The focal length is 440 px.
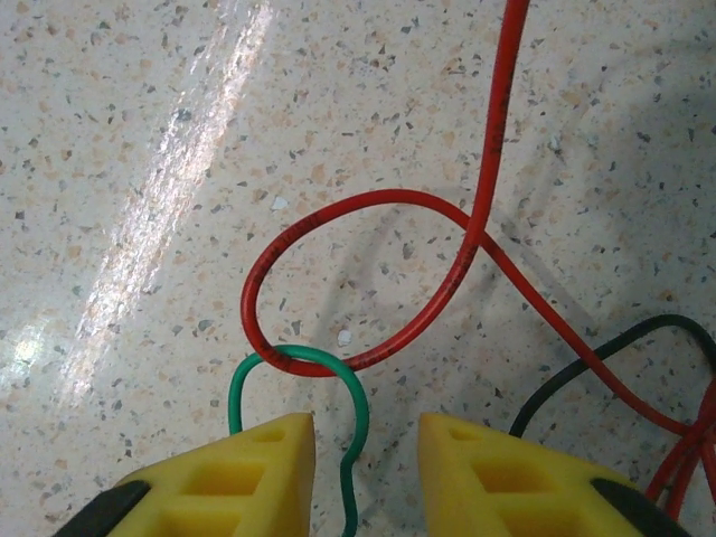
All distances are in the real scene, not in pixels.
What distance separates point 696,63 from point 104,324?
0.607 feet

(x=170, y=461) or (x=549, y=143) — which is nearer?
(x=170, y=461)

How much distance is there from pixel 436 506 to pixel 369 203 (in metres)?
0.075

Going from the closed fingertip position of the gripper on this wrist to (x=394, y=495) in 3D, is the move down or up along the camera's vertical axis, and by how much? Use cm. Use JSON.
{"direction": "down", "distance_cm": 2.9}

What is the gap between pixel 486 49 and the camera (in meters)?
0.124

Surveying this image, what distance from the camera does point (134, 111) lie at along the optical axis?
119mm

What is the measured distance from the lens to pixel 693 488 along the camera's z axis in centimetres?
12.9

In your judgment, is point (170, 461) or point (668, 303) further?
point (668, 303)

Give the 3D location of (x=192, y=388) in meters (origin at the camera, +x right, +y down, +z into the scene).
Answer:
(-0.046, 0.032, 0.122)

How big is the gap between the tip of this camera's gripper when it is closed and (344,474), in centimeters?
3.0

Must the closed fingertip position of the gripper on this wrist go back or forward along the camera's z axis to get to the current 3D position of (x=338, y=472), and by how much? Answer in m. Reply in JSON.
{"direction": "forward", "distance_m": 0.031}

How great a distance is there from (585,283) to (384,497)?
0.277ft

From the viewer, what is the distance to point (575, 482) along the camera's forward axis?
62 mm

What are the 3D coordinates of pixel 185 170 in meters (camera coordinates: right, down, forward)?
(-0.048, -0.028, 0.120)

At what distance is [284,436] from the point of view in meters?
0.079

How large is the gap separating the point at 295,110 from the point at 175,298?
0.062 m

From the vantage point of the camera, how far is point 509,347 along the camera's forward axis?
4.94 inches

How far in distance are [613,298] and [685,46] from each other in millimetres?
76

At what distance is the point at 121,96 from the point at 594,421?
0.534 ft

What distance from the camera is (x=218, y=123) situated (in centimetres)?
12.1

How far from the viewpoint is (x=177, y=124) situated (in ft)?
0.394

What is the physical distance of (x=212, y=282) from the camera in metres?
0.121

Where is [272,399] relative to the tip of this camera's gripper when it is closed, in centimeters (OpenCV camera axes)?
(-2.6, 0.1, 3.0)

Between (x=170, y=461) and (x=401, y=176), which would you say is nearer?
(x=170, y=461)

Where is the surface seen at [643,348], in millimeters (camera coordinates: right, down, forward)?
(83, 22, 127)
